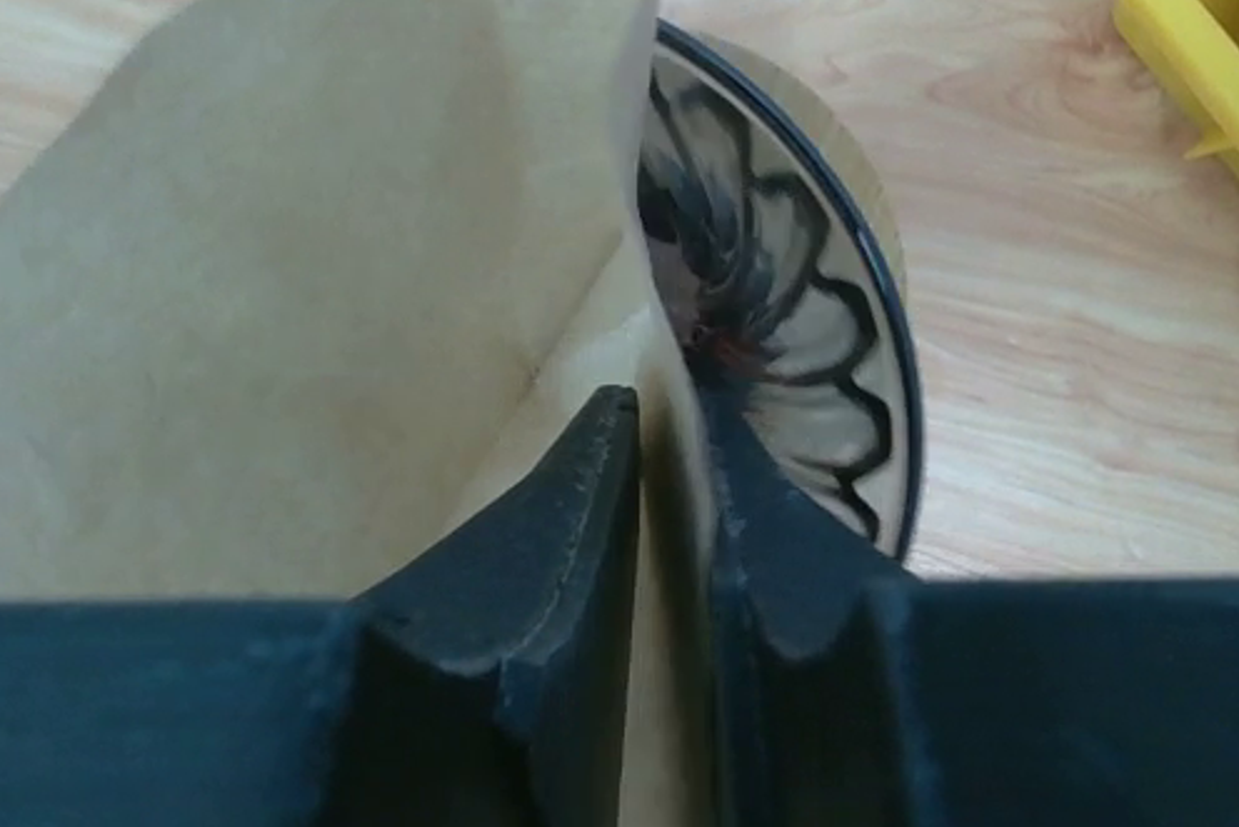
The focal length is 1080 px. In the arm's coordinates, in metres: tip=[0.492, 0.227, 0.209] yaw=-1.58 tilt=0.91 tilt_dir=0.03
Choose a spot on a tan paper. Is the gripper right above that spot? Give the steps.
Tan paper: pixel (293, 311)
Going straight down, the gripper lands at: (692, 355)
Gap right in the image ≈ -0.039 m
Gap up in the image ≈ 0.015 m
Image right, in the arm's axes = (cos(yaw), sin(yaw)) = (cos(-1.58), sin(-1.58)) = (-0.009, -1.000)
Image up, in the arm's axes = (-sin(yaw), cos(yaw)) = (1.000, -0.009)
Move = gap right · image right + gap up · image up = -0.039 · (-0.009, -1.000) + 0.015 · (1.000, -0.009) = (0.015, 0.039) m
Target = tip + move = (0.492, 0.227) + (0.015, 0.039) = (0.507, 0.266) m
Length of the move = √(0.015² + 0.039²) = 0.042 m
Lined up (within 0.02 m)? 0.042 ≥ 0.02, so no
